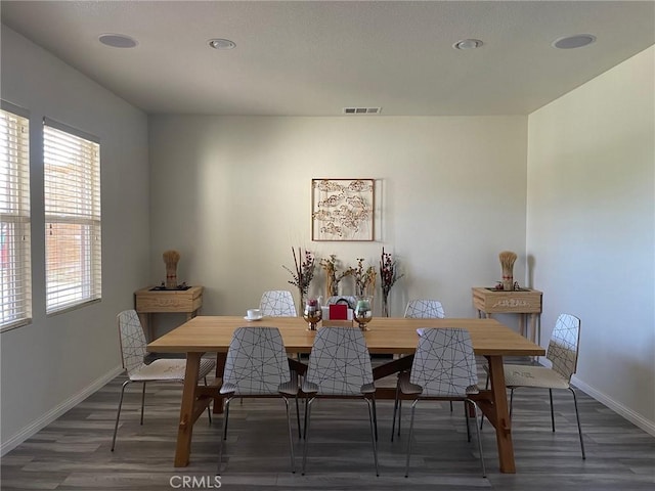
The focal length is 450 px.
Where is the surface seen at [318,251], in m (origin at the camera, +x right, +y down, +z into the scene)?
(-0.10, 0.06, 5.17)

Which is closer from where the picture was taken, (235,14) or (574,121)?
(235,14)

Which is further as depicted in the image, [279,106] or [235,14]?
[279,106]

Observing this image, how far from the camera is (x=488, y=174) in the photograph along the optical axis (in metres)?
5.12

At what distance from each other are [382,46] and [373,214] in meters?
2.28

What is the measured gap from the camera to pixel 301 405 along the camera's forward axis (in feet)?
12.0

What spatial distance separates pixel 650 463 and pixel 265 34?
3556 mm

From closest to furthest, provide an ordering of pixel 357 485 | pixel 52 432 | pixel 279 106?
pixel 357 485
pixel 52 432
pixel 279 106

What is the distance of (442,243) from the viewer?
5.14 metres

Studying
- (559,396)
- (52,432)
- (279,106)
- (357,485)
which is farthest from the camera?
(279,106)

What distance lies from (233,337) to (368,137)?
3256 millimetres

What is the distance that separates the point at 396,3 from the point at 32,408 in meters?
3.46

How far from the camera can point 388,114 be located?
496 centimetres

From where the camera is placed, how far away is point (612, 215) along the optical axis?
3.57 metres

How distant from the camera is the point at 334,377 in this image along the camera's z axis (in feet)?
8.39

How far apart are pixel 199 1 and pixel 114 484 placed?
2703 mm

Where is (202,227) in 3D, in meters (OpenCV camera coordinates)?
(-1.42, -0.20, 5.14)

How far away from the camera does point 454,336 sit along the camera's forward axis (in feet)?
8.12

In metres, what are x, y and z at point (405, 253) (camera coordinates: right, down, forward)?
(0.89, 0.09, 5.15)

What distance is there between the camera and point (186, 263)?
16.8 feet

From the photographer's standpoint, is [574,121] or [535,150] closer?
[574,121]

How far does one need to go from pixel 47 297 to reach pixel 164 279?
188 cm

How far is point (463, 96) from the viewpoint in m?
4.33
